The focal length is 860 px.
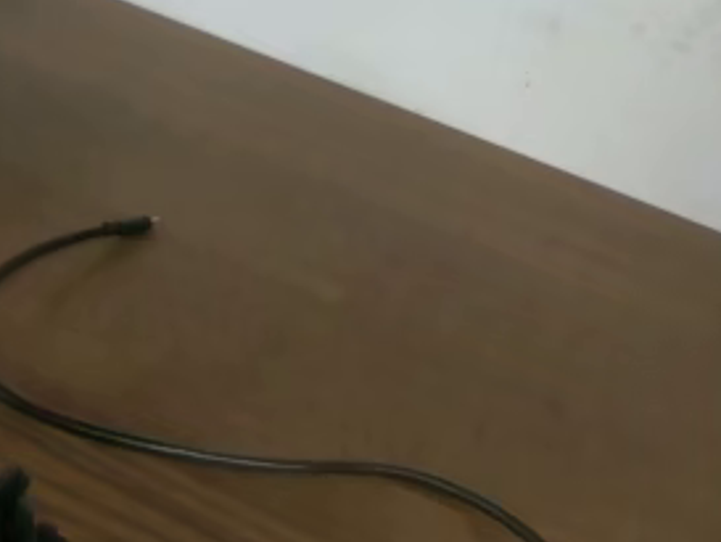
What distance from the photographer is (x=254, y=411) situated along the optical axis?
354mm

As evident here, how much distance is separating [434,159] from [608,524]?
11.96 inches

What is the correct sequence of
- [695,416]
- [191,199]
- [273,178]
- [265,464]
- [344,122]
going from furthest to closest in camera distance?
1. [344,122]
2. [273,178]
3. [191,199]
4. [695,416]
5. [265,464]

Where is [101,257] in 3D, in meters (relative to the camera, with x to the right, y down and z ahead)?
(-0.119, -0.007, 0.414)

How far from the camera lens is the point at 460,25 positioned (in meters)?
0.603

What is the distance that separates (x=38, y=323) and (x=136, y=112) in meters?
0.209

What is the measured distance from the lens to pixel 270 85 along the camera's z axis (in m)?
0.624

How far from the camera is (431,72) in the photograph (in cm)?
62.6

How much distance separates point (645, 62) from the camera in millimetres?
567

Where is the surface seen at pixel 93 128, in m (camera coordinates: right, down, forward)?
(-0.153, -0.084, 0.511)

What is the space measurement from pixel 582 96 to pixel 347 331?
290 mm

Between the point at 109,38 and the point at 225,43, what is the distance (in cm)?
8.7

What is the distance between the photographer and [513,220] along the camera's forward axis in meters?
0.542

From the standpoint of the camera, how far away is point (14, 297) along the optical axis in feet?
1.241

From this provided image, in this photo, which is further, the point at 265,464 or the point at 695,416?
the point at 695,416

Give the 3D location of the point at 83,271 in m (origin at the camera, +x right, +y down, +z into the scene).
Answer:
(-0.123, -0.001, 0.402)

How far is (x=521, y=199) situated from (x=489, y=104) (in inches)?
3.60

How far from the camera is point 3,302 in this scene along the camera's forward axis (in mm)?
374

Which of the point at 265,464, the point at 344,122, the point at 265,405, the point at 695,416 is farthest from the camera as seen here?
the point at 344,122

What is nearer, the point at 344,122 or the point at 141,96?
the point at 141,96

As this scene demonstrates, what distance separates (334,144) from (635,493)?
30.6 centimetres

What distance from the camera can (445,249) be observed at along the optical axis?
490 millimetres

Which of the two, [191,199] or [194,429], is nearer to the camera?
[194,429]
